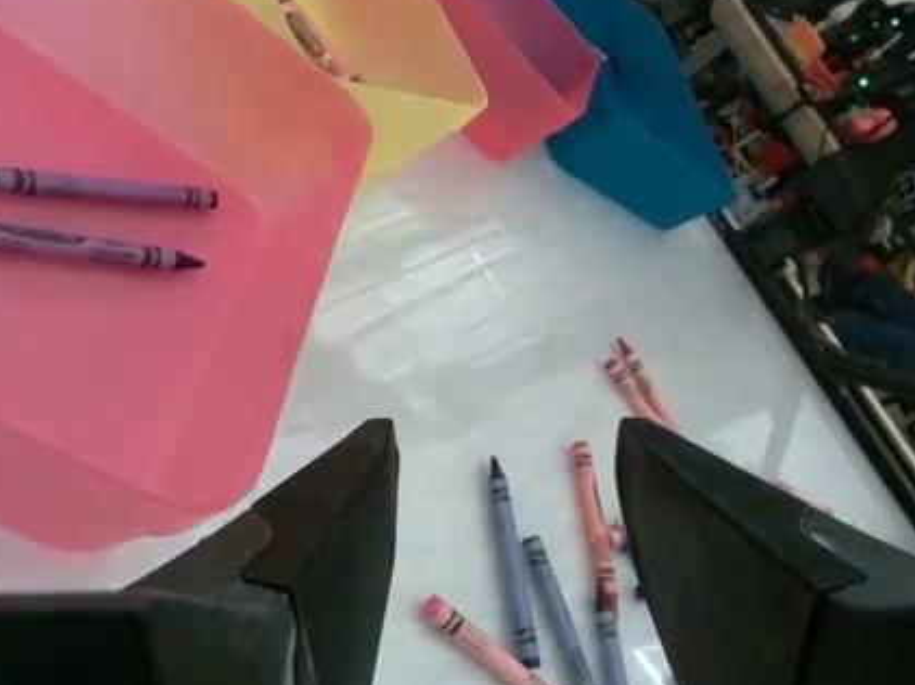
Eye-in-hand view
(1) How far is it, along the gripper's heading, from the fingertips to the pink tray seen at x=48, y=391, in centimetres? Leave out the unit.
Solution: 10
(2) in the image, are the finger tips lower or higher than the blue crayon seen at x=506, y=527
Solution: higher
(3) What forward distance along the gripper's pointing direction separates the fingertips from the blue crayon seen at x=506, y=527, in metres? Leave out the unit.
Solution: 0.17
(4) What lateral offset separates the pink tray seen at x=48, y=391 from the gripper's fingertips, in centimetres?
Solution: left 13
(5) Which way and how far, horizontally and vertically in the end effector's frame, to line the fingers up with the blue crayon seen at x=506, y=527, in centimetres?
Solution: right 2, down 14
